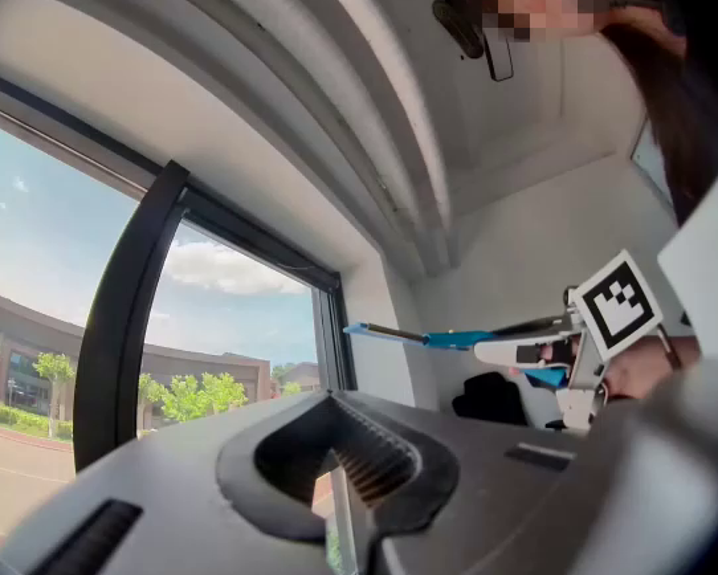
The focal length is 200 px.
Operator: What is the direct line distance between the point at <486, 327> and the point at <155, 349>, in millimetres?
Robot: approximately 1945 millimetres
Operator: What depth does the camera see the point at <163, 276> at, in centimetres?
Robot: approximately 37.6 centimetres
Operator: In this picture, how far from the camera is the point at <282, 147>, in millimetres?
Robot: approximately 499 millimetres
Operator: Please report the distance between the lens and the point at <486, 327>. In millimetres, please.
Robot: approximately 1502 millimetres
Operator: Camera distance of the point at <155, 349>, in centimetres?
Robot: approximately 31.5 centimetres
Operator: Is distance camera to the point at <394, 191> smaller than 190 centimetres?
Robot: yes
